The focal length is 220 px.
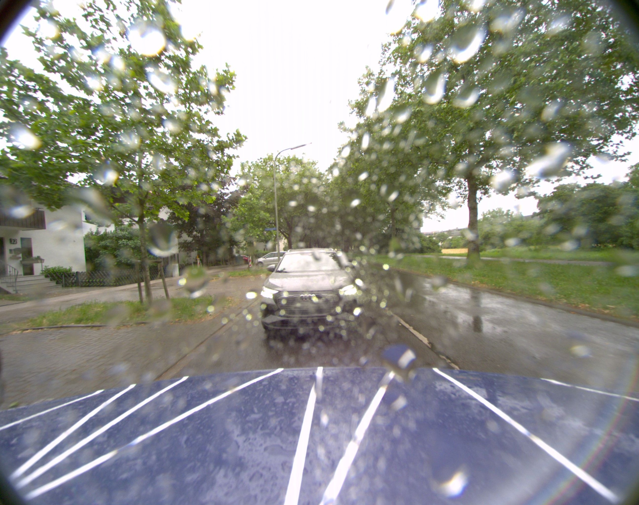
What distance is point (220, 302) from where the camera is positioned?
7.01 m

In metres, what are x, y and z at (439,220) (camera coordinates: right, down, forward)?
(15.12, -4.35, 28.68)

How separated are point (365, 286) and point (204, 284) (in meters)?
9.17

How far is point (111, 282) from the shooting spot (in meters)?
14.4

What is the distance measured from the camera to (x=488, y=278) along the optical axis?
9.20 metres

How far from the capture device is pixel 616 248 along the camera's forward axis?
64.9 ft

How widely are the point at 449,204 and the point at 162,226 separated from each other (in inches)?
1353

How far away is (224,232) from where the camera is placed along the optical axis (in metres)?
26.4

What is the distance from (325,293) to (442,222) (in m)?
29.6

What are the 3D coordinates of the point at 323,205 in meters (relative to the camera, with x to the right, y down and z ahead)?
(0.32, -6.92, 31.36)

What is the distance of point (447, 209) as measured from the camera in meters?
29.2

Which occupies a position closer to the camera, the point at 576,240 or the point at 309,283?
the point at 309,283

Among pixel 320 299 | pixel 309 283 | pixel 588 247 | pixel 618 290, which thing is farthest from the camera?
pixel 588 247

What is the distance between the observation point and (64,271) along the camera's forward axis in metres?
12.9

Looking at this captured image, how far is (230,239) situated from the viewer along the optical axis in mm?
26221

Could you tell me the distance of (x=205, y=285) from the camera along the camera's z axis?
12785mm

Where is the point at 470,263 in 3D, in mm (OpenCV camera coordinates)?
(9207, 544, 13776)

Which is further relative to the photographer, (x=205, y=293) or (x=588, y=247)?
(x=588, y=247)

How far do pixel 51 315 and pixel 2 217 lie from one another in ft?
32.0

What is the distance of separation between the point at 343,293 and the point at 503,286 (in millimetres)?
6993

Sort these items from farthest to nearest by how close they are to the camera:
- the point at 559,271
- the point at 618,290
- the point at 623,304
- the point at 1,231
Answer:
the point at 1,231 > the point at 559,271 > the point at 618,290 > the point at 623,304

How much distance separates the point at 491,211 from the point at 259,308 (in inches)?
3573

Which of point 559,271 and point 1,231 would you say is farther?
point 1,231
